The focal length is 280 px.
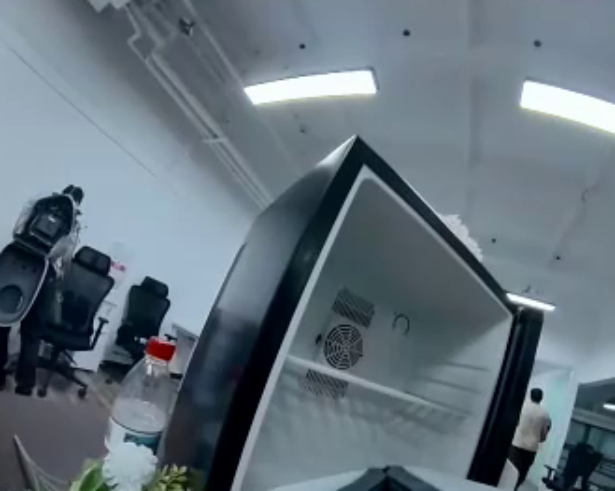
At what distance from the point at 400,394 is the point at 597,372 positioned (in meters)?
5.355

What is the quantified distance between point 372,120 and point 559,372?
5089 mm

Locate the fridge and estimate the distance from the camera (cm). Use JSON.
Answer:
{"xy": [356, 400], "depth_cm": 47.4}

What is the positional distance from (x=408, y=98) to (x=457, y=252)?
3112mm

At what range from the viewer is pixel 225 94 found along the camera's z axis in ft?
11.378

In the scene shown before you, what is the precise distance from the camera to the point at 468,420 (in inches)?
13.76

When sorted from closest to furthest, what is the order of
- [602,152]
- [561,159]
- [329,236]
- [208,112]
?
1. [329,236]
2. [602,152]
3. [561,159]
4. [208,112]

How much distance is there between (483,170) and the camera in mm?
3065

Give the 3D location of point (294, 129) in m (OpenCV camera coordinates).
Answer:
(-0.220, -1.627, 4.128)

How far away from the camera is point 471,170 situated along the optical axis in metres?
3.168

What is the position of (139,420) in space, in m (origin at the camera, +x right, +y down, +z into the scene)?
(-0.198, 0.175, 0.265)

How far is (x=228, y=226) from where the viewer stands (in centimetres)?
415.3

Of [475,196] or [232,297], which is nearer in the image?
[232,297]

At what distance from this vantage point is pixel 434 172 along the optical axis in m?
3.552

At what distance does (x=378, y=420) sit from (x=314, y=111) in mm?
3812

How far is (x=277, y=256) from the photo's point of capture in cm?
27.6

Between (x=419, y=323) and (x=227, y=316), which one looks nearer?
(x=227, y=316)

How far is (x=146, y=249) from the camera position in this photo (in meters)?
3.271
